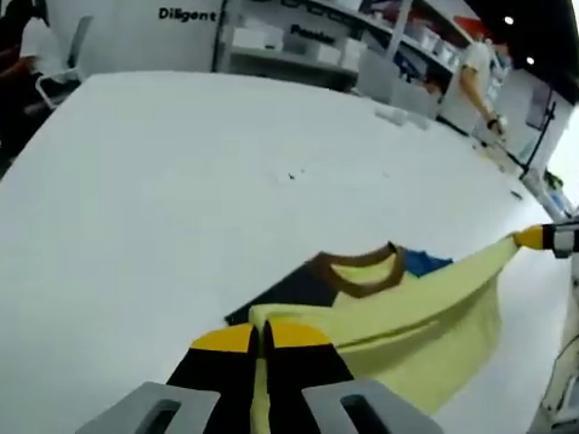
further back: the point at [169, 1] or the point at [151, 234]	The point at [169, 1]
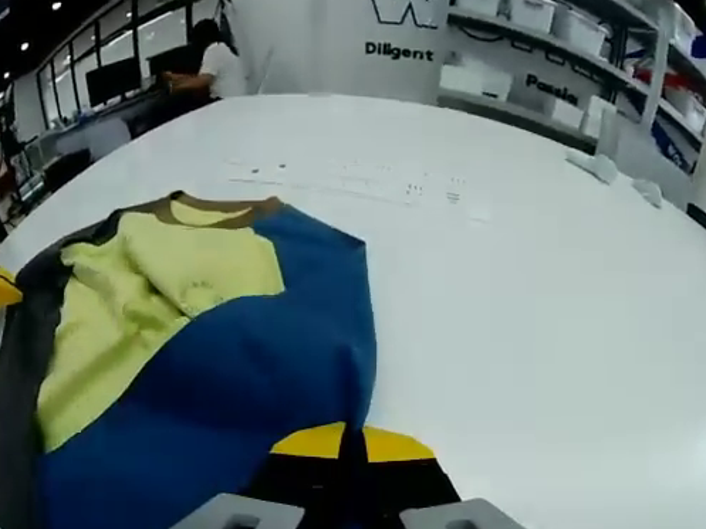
further back: the point at [402, 209] or the point at [531, 135]	The point at [531, 135]
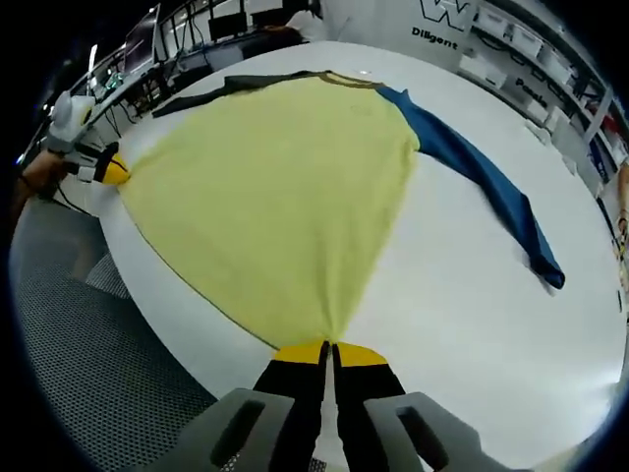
further back: the point at [369, 76] or the point at [466, 279]	The point at [369, 76]
